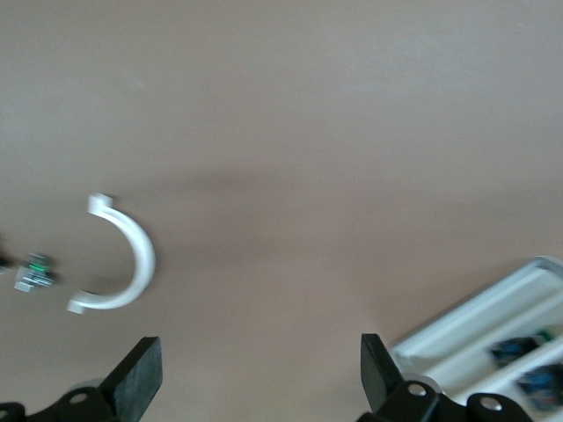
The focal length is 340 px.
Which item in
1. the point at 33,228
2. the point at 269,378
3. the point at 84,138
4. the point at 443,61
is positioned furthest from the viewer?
the point at 269,378

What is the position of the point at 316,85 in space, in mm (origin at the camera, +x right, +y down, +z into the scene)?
(43, -172, 453)

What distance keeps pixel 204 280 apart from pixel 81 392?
17.14 inches

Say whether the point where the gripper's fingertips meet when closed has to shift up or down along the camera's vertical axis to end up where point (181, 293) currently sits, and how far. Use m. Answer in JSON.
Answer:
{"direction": "down", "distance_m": 0.062}

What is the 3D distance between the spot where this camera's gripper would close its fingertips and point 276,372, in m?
0.465

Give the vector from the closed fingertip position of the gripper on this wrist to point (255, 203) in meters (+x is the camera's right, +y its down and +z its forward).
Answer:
(-0.031, -0.079, 0.334)

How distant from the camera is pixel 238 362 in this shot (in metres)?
0.576

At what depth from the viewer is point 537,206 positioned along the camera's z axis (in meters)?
0.496

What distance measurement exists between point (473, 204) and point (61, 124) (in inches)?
23.52

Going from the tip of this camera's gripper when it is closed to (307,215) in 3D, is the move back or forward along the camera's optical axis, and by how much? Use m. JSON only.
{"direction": "forward", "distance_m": 0.339}

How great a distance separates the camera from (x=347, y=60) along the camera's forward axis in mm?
444

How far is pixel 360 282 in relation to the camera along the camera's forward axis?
53.3 centimetres

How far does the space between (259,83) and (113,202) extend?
0.893 ft

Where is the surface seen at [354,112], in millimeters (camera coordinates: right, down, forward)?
(95, -139, 463)

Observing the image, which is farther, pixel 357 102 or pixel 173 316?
pixel 173 316

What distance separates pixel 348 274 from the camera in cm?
52.9

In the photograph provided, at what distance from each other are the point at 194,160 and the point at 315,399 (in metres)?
0.455

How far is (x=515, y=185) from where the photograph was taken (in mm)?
488

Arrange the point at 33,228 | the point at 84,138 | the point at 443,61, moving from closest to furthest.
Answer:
the point at 443,61, the point at 84,138, the point at 33,228

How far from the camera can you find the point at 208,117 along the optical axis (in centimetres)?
46.5

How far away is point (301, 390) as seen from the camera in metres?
0.591

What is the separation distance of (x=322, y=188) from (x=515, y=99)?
0.286m

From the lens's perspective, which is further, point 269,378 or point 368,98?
point 269,378

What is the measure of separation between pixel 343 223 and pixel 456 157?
18.4 cm

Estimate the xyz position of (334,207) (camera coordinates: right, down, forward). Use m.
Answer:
(0.074, -0.010, 0.500)

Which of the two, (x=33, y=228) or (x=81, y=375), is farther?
(x=81, y=375)

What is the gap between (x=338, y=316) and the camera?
55.0 cm
